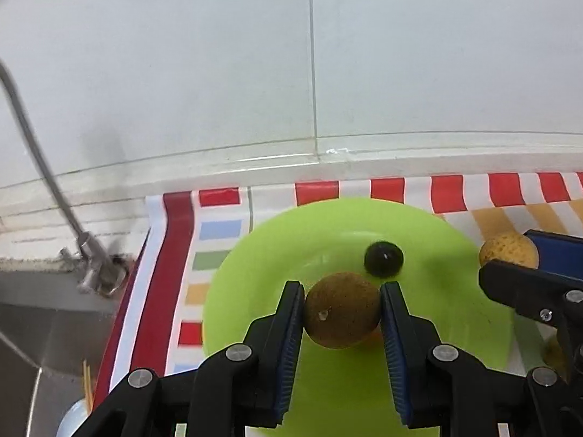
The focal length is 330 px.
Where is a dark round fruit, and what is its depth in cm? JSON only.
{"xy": [384, 257], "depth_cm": 24.4}
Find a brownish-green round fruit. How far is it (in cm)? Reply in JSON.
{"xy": [342, 316], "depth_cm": 10.7}
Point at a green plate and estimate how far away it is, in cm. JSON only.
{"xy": [336, 407], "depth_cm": 17.6}
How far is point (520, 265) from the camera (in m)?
0.12
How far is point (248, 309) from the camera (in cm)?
22.4
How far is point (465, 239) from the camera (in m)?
0.27
